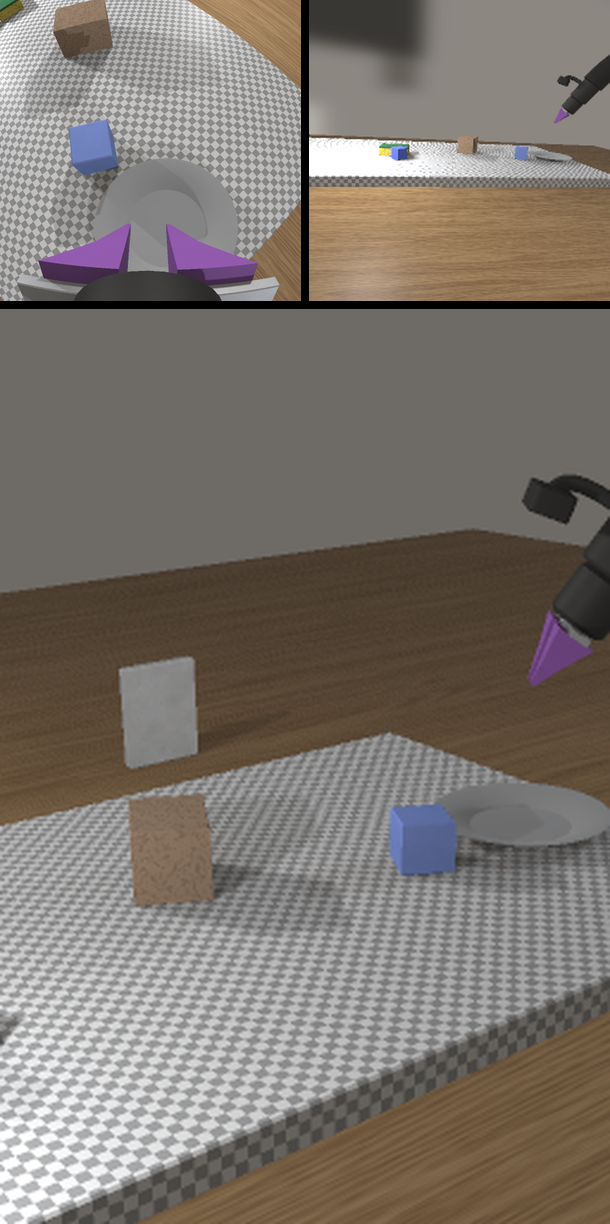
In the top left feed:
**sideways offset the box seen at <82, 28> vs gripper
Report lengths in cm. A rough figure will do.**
10 centimetres left

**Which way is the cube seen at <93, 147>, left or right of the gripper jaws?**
left

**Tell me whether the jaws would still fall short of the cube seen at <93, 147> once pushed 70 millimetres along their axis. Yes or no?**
yes

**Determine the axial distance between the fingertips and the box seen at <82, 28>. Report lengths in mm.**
approx. 234 millimetres

